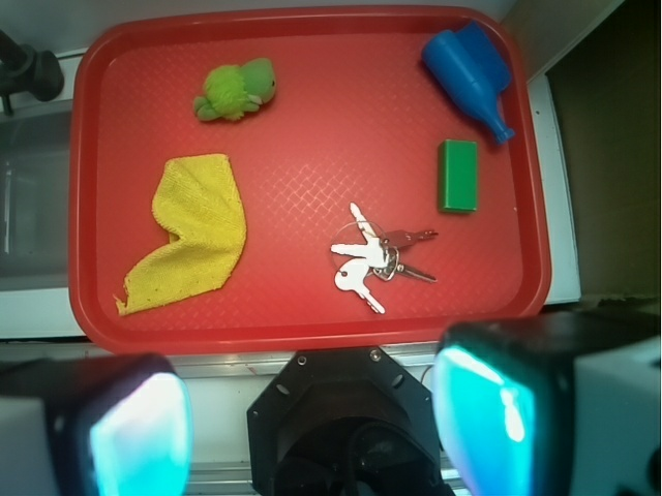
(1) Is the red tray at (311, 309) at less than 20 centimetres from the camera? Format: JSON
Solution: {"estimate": false}
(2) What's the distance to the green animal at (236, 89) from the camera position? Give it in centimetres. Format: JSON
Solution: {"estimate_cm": 27.8}
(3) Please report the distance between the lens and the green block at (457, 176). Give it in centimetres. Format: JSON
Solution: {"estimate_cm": 29.2}
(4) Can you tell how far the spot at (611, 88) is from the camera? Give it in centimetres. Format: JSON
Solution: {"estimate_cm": 24.3}
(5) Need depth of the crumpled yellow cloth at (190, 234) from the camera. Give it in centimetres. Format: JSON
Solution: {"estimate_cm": 26.9}
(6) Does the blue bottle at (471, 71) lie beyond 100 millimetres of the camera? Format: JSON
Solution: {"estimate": true}
